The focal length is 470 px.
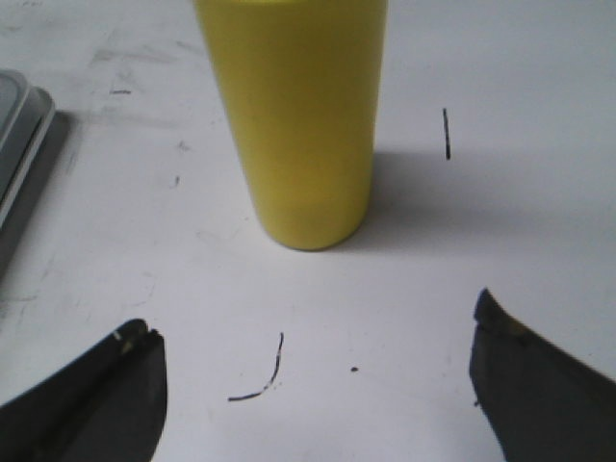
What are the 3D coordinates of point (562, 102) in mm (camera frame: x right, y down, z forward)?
(154, -70, 286)

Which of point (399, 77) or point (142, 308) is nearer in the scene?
point (142, 308)

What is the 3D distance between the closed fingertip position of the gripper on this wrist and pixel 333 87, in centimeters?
8.3

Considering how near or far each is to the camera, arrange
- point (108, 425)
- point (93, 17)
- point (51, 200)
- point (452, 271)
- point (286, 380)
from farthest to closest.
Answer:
point (93, 17)
point (51, 200)
point (452, 271)
point (286, 380)
point (108, 425)

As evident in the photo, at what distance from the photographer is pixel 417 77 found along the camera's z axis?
1.003 ft

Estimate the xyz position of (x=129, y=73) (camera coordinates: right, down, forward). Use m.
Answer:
(-0.120, -0.100, 0.326)

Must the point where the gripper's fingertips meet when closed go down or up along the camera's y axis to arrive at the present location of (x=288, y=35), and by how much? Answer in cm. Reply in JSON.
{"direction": "up", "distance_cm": 8.3}

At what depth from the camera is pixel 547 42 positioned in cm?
31.3

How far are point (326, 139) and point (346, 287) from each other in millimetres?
89

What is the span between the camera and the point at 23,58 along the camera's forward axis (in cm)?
34.2

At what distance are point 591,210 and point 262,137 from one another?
18.1cm

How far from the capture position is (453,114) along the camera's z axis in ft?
0.944

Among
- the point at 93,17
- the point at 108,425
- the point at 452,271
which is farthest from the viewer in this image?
the point at 93,17

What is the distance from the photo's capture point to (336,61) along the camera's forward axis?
0.145m

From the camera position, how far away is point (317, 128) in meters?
0.166

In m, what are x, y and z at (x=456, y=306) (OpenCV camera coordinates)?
(0.072, 0.041, 0.225)

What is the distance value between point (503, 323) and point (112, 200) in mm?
231

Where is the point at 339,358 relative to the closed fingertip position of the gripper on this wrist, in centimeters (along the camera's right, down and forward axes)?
(1.3, 3.1, 10.0)

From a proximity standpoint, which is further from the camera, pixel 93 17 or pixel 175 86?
pixel 93 17

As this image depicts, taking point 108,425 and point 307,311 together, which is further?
point 307,311

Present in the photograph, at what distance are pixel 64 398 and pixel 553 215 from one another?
0.240m

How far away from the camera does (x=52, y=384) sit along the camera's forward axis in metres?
0.083

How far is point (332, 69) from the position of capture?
146 millimetres

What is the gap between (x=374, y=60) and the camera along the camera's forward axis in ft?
0.532

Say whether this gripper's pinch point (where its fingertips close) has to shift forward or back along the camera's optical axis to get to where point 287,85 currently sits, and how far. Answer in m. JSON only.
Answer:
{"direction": "forward", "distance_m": 0.031}

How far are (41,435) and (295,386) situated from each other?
0.153 m

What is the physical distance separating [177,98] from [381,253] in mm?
170
